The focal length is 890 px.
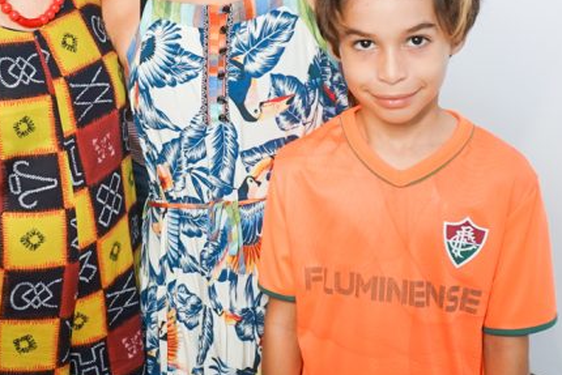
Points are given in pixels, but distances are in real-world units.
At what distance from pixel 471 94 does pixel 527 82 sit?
0.82ft

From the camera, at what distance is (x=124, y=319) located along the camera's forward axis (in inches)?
62.5

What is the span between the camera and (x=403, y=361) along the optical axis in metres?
1.39

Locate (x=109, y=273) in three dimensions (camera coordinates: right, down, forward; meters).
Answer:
(-0.30, 0.15, 1.53)

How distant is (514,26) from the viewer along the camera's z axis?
295 cm

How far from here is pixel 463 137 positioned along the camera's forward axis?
135 centimetres

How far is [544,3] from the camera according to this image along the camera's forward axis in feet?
9.30

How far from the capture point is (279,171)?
1427 millimetres

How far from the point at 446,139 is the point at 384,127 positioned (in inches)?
3.7

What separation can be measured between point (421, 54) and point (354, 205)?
25cm

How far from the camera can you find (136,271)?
1.62 m

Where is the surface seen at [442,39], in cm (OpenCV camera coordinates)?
(24, -23, 136)

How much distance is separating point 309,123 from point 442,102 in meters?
1.88

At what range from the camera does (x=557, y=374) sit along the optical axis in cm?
319

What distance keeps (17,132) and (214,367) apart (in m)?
0.54

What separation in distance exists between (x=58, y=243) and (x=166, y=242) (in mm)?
212

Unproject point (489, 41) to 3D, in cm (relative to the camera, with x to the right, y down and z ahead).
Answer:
(70, -50, 304)

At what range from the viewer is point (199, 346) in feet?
5.17
